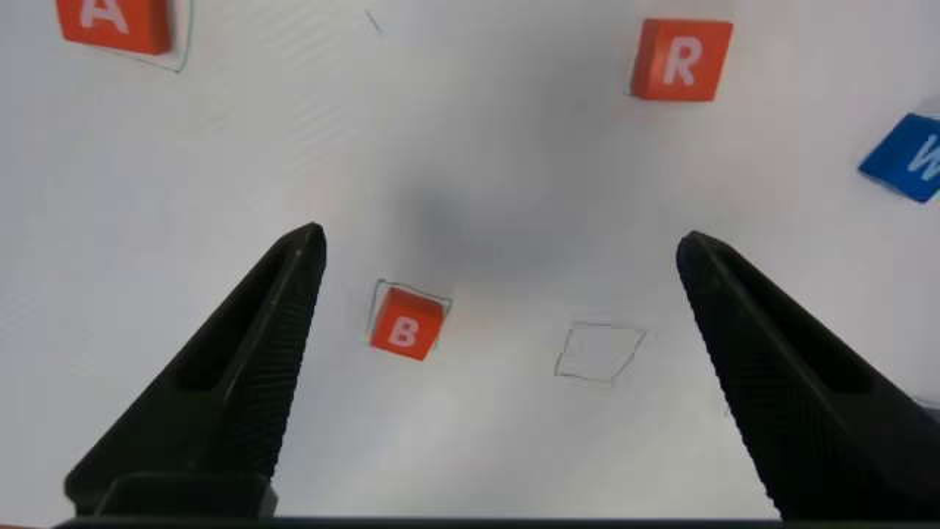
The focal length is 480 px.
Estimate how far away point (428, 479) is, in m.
0.317
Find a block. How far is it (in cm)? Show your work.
Pixel: (683, 44)
Opposite edges: (636, 58), (724, 62)
Apparent size = √((724 − 636)² + (62 − 58)²) = 88 px
Real size ≈ 3.3 cm
Distance = focal length × real size / apparent size = 480 × 3.3 / 88 = 18.0 cm
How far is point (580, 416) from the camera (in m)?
0.297
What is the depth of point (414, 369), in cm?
27.0
